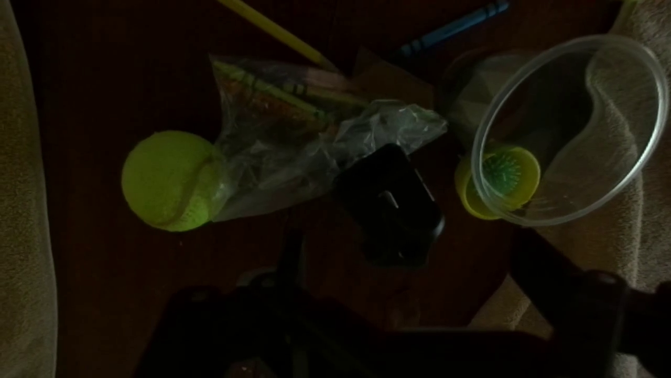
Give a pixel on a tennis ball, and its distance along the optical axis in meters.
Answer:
(173, 180), 0.222 meters

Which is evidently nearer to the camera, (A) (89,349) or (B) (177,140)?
(B) (177,140)

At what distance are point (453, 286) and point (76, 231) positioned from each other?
1.078 ft

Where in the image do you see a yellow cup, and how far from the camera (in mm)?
(466,199), 283 mm

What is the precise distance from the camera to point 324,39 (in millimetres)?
249

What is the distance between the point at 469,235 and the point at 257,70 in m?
0.23

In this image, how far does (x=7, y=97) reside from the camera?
23.3cm

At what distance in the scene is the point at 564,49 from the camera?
0.535 feet

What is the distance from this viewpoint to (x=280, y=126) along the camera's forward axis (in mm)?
234

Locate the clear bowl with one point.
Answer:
(570, 214)

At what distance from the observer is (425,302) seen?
38.1 cm

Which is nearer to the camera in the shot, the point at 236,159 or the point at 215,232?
the point at 236,159

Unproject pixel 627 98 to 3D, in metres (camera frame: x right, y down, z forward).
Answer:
(0.204, -0.066, 0.273)

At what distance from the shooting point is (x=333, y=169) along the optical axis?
0.23 m

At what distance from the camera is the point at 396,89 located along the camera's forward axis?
0.813 ft

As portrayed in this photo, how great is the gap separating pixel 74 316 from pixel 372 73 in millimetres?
325

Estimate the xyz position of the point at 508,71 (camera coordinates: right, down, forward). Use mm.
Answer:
(99, -70, 223)

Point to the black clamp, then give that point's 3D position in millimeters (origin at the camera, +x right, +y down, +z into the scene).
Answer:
(390,205), at (28, 7, 204)

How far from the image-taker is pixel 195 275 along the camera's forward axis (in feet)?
1.08

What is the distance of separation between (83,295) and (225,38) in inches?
9.83

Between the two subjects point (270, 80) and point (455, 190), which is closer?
point (270, 80)
